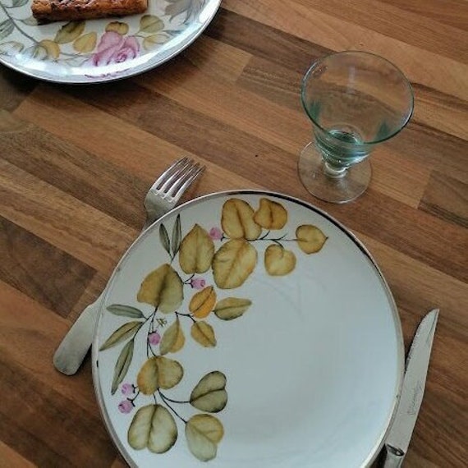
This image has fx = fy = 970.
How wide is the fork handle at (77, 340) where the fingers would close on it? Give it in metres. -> Around 0.019 m.
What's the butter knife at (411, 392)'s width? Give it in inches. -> Around 0.6 in.
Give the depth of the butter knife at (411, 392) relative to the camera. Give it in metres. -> Around 0.714 m.
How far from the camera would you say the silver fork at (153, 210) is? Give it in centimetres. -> Around 78.3 cm.
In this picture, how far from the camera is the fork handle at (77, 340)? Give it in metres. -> Around 0.738 m.
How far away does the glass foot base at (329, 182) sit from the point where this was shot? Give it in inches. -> Around 31.9 in.
